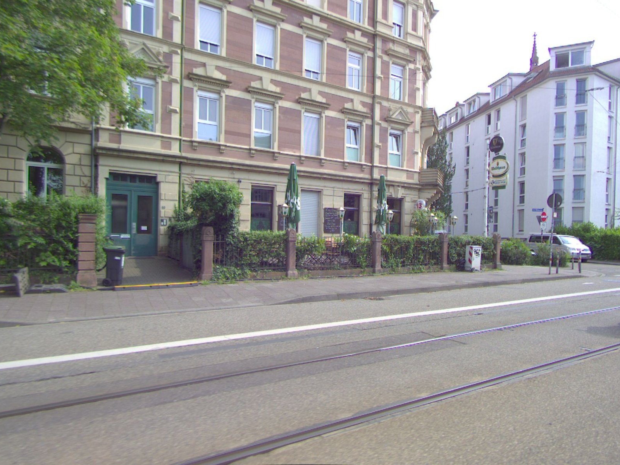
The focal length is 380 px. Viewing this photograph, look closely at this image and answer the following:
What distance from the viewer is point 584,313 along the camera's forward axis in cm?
738

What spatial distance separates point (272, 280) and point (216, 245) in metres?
1.89

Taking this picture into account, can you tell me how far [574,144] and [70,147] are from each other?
3778cm

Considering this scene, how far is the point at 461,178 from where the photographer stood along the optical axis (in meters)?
48.0

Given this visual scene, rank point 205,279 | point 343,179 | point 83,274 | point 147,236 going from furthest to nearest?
point 343,179 > point 147,236 > point 205,279 > point 83,274

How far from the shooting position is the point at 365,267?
13.5 metres

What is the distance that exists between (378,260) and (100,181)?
35.1 ft

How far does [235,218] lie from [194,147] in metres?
6.45

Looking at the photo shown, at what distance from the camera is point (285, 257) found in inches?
467

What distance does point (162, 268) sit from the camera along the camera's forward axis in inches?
480

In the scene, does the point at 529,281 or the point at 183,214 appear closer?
the point at 529,281

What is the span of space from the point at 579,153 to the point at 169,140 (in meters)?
34.5

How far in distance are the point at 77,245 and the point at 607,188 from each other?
42.3m

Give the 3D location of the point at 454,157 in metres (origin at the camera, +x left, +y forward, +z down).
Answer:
(-18.79, 49.89, -9.45)

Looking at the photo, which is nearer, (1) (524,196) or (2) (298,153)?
(2) (298,153)

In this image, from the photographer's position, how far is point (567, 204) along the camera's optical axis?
33762 mm

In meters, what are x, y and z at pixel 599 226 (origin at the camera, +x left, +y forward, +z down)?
(-21.99, 29.08, -0.44)

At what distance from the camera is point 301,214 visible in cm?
1914

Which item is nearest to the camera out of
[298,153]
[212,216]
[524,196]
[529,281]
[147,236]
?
[212,216]

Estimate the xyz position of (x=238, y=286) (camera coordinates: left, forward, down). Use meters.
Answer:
(1.85, 9.83, 1.33)

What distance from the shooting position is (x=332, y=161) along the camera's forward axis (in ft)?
64.8

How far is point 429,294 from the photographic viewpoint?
32.3 ft
